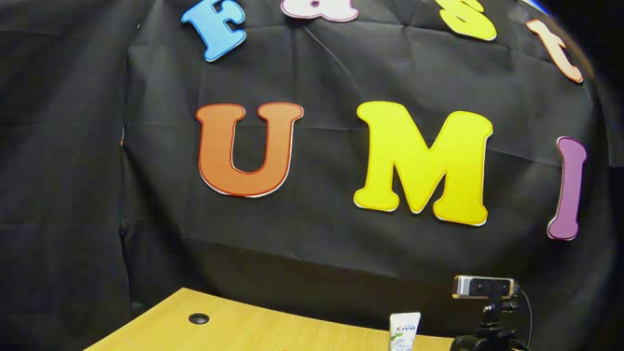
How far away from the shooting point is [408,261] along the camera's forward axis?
696 millimetres

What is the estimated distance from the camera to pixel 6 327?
0.345 metres

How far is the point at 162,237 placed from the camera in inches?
30.88

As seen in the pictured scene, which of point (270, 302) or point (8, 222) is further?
point (270, 302)

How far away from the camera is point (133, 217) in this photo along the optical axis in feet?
2.454

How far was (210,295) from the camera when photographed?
0.750 metres

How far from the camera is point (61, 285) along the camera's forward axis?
1.714ft

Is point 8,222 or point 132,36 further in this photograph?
point 132,36

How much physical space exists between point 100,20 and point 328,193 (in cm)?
94.3

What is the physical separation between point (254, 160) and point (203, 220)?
0.240m

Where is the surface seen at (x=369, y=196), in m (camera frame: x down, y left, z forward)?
(0.052, -0.144, 0.732)

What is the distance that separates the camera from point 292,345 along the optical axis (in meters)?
0.570

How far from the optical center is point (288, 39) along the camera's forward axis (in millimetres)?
840

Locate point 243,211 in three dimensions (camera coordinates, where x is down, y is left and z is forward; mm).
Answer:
(108, 180, 773)

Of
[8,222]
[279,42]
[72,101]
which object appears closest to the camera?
[8,222]

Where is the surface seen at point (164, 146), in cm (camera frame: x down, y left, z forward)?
(-11.0, 41.1, 78.2)

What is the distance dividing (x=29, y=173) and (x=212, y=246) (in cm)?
55.6

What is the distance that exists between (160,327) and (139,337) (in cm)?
6.9

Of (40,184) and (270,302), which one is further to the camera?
(270,302)

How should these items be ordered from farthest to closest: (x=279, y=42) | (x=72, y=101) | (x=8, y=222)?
(x=279, y=42)
(x=72, y=101)
(x=8, y=222)

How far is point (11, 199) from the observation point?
17.16 inches

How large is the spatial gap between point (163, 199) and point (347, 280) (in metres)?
0.565

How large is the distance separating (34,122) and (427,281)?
109.7cm
